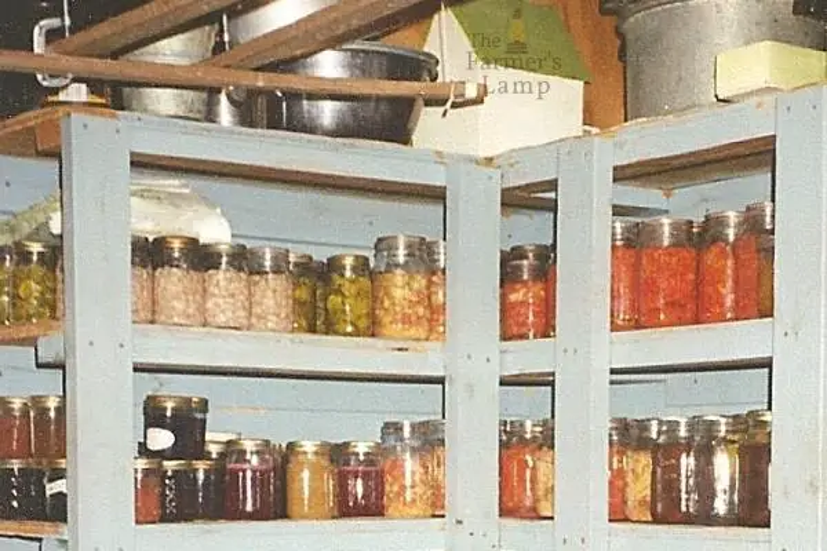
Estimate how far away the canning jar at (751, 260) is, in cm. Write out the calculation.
Edges: (754, 203), (754, 318)
Actual size ≈ 18.1 cm
Size in the image = 318 - 203 = 115 px
Focal length ≈ 2550 px
Distance = focal length × actual size / size in the image = 2550 × 18.1 / 115 = 401.3 cm
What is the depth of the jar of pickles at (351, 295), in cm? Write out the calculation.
Edges: (349, 253), (348, 336)
Actual size ≈ 13.9 cm
Size in the image = √((349 - 348)² + (336 - 253)²) = 83 px
Distance = focal length × actual size / size in the image = 2550 × 13.9 / 83 = 427.0 cm
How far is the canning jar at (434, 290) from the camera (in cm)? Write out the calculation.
Edges: (435, 239), (435, 340)
Actual size ≈ 17.3 cm
Size in the image = 340 - 239 = 101 px
Distance = focal length × actual size / size in the image = 2550 × 17.3 / 101 = 436.8 cm
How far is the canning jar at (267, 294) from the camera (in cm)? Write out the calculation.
Edges: (269, 245), (271, 331)
Actual size ≈ 14.0 cm
Size in the image = √((271 - 269)² + (331 - 245)²) = 86 px
Distance = focal length × actual size / size in the image = 2550 × 14.0 / 86 = 415.1 cm
